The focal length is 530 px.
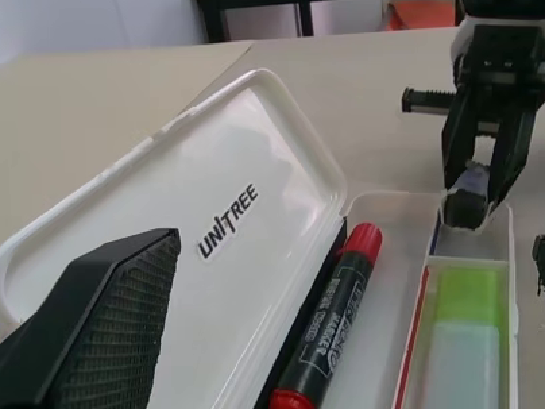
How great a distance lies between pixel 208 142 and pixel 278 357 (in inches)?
3.78

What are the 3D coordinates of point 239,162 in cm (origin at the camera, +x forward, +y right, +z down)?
(25.0, -1.5, -1.9)

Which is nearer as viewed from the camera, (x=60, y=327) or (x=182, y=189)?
(x=60, y=327)

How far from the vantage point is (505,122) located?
0.268 meters

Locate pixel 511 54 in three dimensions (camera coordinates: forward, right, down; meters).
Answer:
(0.263, 0.123, -0.077)

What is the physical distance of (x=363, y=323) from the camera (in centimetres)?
24.0

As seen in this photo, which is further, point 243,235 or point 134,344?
point 243,235

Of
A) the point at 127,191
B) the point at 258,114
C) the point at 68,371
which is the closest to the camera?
the point at 68,371

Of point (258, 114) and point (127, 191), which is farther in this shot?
point (258, 114)

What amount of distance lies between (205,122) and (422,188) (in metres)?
0.158

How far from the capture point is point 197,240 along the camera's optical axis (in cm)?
21.3

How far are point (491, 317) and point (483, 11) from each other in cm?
15.6

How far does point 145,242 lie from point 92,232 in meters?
0.090

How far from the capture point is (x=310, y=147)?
300 millimetres

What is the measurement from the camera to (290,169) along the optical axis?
28.3cm

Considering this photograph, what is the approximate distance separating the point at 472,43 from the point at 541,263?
0.211m

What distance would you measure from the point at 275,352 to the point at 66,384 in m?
0.162

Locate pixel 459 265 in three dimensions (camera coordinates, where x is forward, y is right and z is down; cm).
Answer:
(24.9, 9.0, 2.9)

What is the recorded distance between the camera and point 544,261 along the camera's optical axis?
9.7 cm

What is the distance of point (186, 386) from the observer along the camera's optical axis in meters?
0.189

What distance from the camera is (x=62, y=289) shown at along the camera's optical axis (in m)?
0.074

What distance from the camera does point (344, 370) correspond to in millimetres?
219

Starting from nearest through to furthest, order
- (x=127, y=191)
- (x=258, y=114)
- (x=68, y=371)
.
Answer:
(x=68, y=371), (x=127, y=191), (x=258, y=114)
